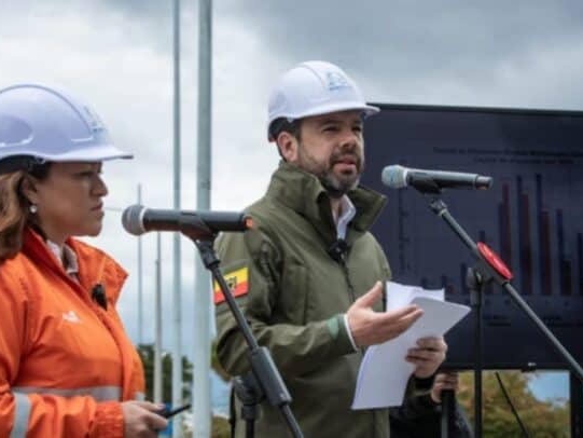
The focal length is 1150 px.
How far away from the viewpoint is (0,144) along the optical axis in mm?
3164

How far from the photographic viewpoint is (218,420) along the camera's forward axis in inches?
928

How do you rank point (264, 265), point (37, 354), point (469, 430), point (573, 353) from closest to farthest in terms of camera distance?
1. point (37, 354)
2. point (264, 265)
3. point (469, 430)
4. point (573, 353)

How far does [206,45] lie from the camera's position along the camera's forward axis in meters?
14.2

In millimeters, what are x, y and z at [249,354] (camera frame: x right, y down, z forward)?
(-117, 377, 3213)

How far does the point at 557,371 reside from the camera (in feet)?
19.8

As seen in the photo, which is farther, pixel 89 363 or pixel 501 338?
pixel 501 338

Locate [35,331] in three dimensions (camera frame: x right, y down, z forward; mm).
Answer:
(-658, 289, 2945)

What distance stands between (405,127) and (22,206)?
3021 millimetres

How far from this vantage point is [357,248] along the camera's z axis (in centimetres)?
439

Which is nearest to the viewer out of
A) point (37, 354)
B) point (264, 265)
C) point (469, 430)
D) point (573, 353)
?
point (37, 354)

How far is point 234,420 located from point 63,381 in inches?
51.9

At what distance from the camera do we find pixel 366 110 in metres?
4.48

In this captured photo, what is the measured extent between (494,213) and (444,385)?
156 cm

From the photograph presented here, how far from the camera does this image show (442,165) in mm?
5800

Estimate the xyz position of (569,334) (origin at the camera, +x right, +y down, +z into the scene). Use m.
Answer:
(1.43, 0.60, 5.96)

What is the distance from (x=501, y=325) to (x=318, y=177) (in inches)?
76.8

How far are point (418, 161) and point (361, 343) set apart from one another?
2.18m

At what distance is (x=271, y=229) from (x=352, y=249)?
1.30ft

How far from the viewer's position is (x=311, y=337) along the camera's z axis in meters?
3.78

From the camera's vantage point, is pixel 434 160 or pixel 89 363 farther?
pixel 434 160

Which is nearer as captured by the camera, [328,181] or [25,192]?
[25,192]

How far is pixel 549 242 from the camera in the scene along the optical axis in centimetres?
605
